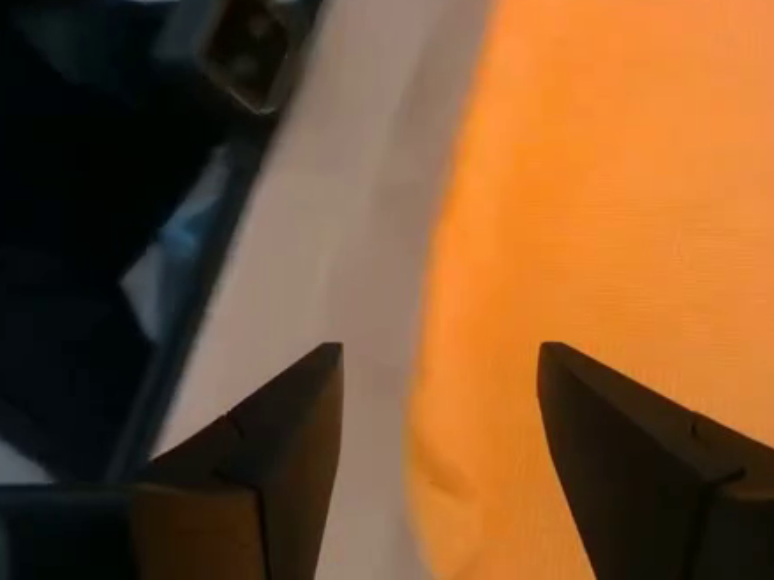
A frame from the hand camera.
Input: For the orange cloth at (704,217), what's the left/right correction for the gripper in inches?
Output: Right: 3.2 inches
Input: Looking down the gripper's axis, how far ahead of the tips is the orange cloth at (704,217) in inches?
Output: 2.7 inches
